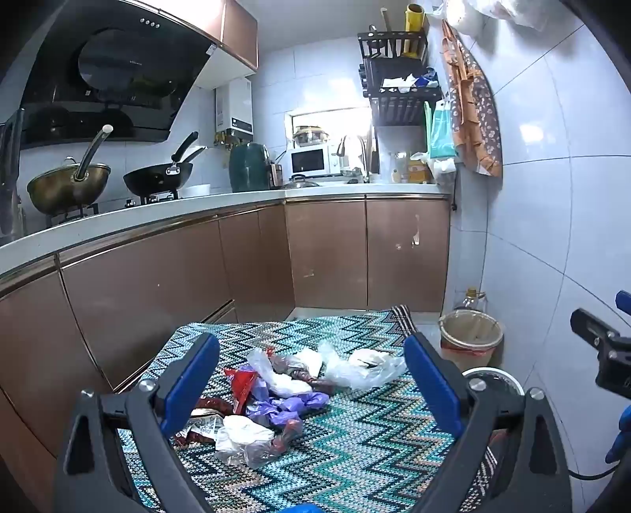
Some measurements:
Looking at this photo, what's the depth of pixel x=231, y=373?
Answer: Approximately 13.7 in.
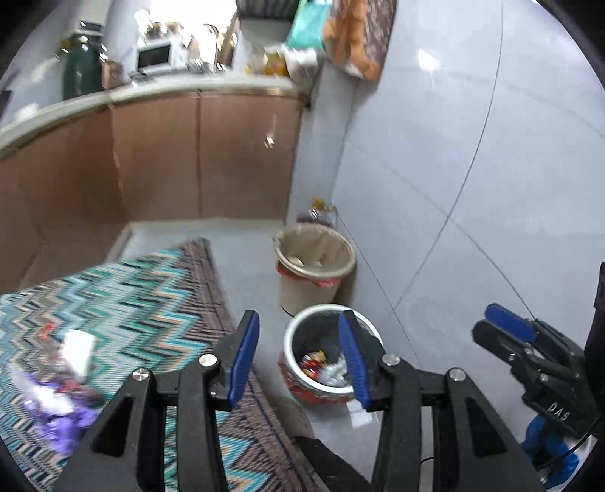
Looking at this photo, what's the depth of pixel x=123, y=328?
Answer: Approximately 9.9 in.
